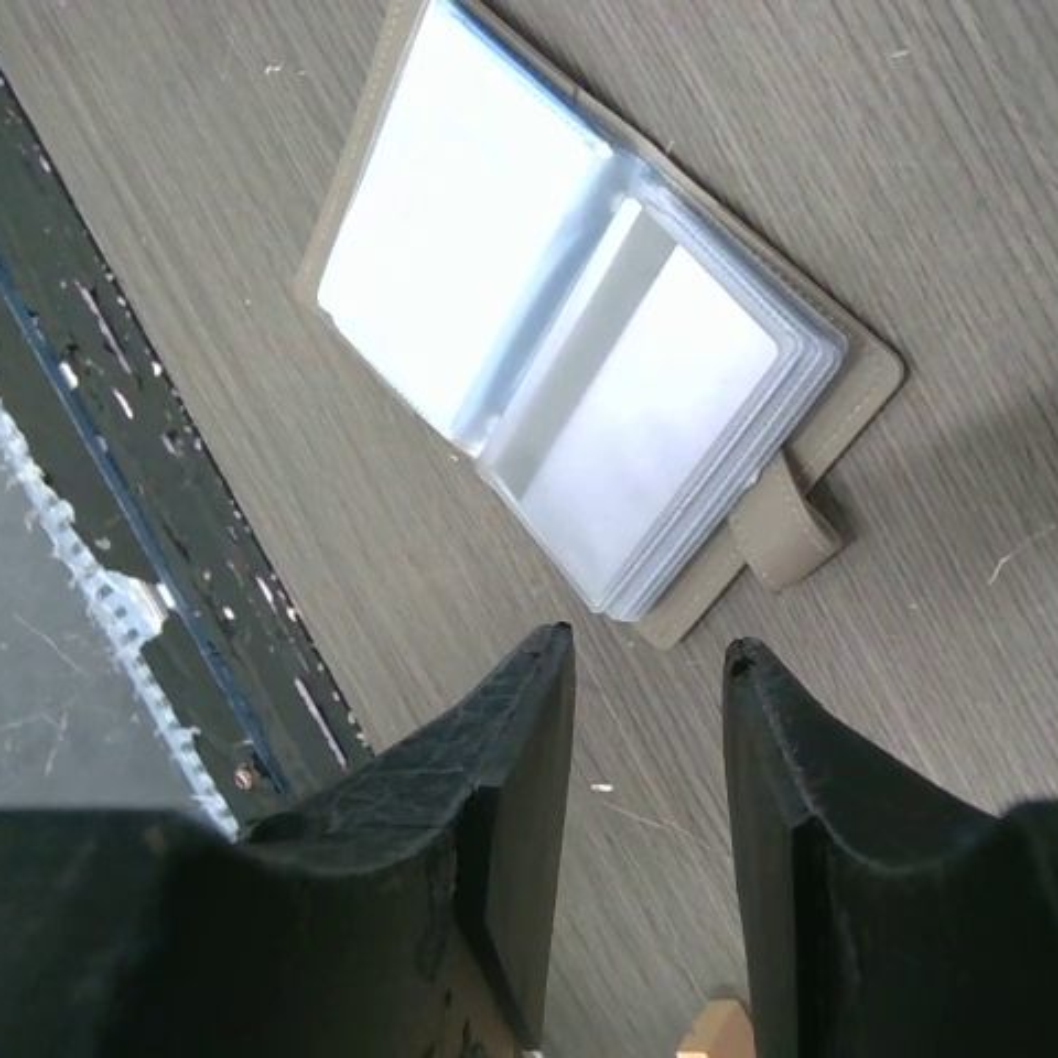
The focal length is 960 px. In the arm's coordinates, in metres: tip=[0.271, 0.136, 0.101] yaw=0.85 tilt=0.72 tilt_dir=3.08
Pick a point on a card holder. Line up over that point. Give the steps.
Card holder: at (556, 362)
Spot straight below the gripper: (816, 517)
Offset right in the image ≈ -0.072 m
Offset up in the image ≈ 0.030 m
Image right, in the arm's axes = (cos(yaw), sin(yaw)) = (cos(0.85), sin(0.85)) = (0.660, 0.751)
Image up, in the arm's axes = (-sin(yaw), cos(yaw)) = (-0.751, 0.660)
Move = offset right * image right + offset up * image up = -0.072 * (0.660, 0.751) + 0.030 * (-0.751, 0.660) = (-0.070, -0.034) m
Goal = tip + move = (0.271, 0.136) + (-0.070, -0.034) = (0.201, 0.102) m
Distance to move = sqrt((-0.070)^2 + (-0.034)^2) = 0.078 m
Already lined up (within 0.02 m)? 0.078 >= 0.02, so no
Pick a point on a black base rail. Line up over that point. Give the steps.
Black base rail: at (73, 397)
Spot straight below the gripper: (816, 517)
Offset right in the image ≈ -0.315 m
Offset up in the image ≈ -0.002 m
Image right, in the arm's axes = (cos(yaw), sin(yaw)) = (cos(0.85), sin(0.85)) = (0.660, 0.751)
Image up, in the arm's axes = (-sin(yaw), cos(yaw)) = (-0.751, 0.660)
Move = offset right * image right + offset up * image up = -0.315 * (0.660, 0.751) + (-0.002) * (-0.751, 0.660) = (-0.206, -0.238) m
Goal = tip + move = (0.271, 0.136) + (-0.206, -0.238) = (0.065, -0.102) m
Distance to move = sqrt((-0.206)^2 + (-0.238)^2) = 0.315 m
Already lined up (within 0.02 m)? 0.315 >= 0.02, so no
